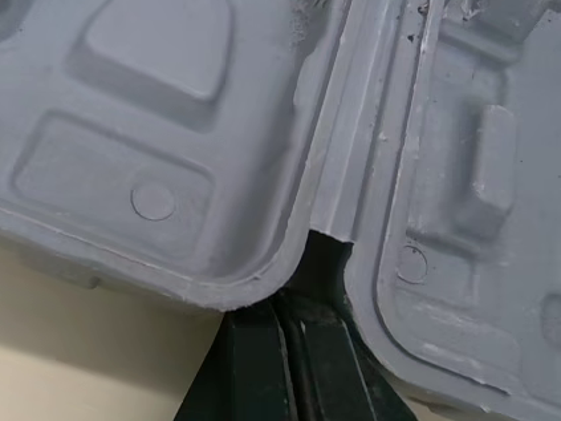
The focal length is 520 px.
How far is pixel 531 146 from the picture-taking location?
129mm

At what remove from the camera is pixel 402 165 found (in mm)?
95

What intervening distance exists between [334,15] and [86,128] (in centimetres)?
5.3

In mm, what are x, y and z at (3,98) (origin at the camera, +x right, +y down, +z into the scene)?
(-49, -20, 91)

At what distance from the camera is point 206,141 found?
102 millimetres

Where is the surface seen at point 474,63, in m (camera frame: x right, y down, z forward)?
(0.045, -0.034, 0.130)

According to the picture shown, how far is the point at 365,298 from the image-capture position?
0.262 ft

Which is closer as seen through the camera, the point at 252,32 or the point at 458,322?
the point at 458,322

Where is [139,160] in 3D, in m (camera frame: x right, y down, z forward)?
(-0.026, -0.009, 0.096)

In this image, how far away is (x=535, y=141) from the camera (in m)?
0.130

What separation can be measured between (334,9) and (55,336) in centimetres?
8.3

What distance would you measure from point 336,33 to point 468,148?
40 millimetres

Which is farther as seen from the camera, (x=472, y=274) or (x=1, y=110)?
(x=472, y=274)

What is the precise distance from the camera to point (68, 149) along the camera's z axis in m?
0.092

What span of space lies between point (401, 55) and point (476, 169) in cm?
3.0

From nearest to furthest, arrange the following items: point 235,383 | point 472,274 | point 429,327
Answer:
point 235,383 → point 429,327 → point 472,274

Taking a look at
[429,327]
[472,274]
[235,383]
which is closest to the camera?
[235,383]

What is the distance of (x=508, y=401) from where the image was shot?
0.080 meters

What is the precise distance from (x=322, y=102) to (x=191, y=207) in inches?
1.20

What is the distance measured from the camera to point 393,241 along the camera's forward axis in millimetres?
87

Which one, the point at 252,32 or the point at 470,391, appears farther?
the point at 252,32

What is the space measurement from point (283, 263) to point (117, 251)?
24 millimetres

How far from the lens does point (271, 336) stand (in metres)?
0.072
